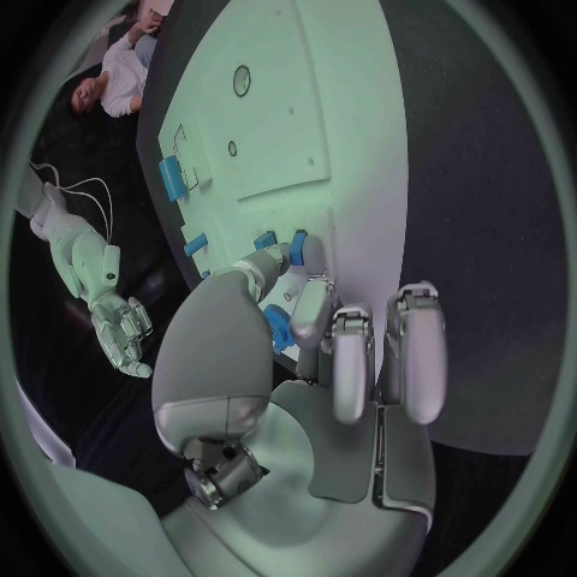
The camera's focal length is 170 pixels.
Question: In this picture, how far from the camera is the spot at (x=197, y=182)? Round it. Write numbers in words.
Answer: Seven inches.

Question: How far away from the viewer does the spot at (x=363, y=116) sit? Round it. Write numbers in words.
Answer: Three inches.

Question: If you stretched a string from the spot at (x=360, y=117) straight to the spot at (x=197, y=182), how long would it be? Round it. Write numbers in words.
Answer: Seven inches.

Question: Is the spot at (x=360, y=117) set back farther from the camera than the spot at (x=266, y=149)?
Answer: No.

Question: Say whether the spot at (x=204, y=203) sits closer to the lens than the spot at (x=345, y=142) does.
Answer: No.

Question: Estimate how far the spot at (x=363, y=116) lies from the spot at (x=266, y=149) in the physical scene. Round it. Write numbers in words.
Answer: Three inches.

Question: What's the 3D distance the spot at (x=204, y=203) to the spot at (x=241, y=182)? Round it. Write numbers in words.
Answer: Four inches.

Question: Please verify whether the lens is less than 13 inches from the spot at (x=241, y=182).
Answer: Yes.

